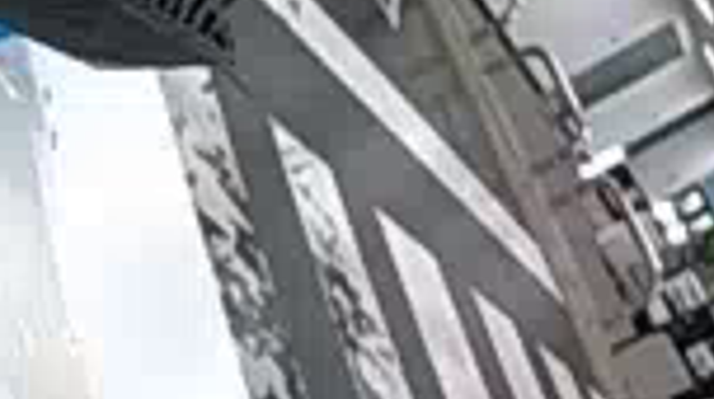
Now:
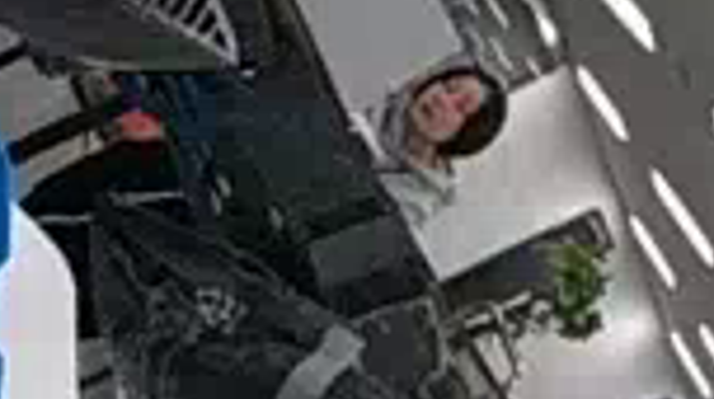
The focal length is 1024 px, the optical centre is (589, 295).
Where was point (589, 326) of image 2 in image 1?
out of view
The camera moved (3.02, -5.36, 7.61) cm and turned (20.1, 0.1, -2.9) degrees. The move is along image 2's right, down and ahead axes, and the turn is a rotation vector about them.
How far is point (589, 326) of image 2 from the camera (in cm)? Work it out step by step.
In image 1: out of view, so can't triangulate
Depth by eye ≈ 913.7 cm
